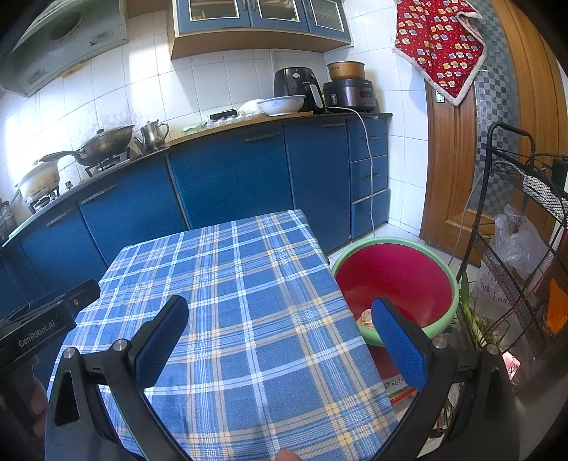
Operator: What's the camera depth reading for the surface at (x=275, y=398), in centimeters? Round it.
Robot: It's 19 centimetres away.
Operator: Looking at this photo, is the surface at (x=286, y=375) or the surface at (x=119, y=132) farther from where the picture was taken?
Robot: The farther one is the surface at (x=119, y=132).
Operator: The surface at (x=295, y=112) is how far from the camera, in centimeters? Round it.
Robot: That's 83 centimetres.
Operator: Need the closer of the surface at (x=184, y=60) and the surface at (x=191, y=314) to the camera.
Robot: The surface at (x=191, y=314) sits closer.
